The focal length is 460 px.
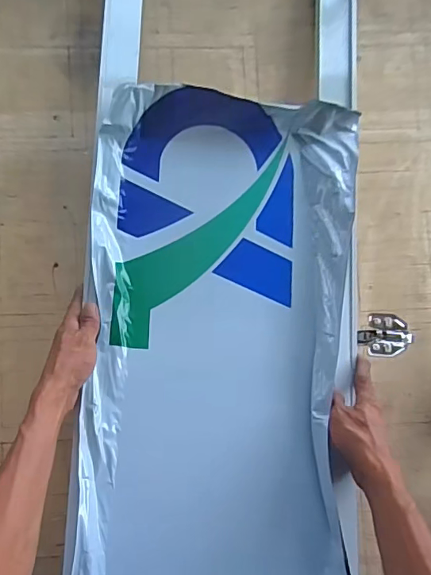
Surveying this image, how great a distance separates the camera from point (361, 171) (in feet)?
2.359

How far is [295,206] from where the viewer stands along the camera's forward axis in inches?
24.80

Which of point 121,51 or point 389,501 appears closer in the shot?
point 389,501

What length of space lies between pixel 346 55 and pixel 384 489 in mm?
558

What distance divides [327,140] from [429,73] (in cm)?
23.0

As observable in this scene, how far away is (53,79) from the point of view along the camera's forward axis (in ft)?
2.242

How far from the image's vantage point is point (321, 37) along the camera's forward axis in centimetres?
72.9

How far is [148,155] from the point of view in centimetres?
61.5

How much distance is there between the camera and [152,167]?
2.004 feet

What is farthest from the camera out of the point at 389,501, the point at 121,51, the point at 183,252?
the point at 121,51

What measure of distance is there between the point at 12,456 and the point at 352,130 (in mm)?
553

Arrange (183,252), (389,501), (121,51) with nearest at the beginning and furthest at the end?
(389,501), (183,252), (121,51)

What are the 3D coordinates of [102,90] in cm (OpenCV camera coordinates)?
(-14.9, -22.7, 63.3)

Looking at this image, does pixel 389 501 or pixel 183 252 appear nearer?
pixel 389 501

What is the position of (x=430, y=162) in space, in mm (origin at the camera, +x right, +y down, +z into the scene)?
(282, -148, 740)

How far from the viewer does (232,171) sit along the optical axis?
63.2 cm

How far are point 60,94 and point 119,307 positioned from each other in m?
0.329

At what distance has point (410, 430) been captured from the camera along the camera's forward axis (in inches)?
24.21

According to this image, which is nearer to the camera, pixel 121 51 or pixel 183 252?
pixel 183 252

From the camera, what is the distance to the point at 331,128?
2.169ft

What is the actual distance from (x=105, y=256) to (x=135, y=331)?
0.302 feet

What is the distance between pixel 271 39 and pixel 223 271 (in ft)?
1.186

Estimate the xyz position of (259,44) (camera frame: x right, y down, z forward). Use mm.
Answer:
(47, -312, 756)
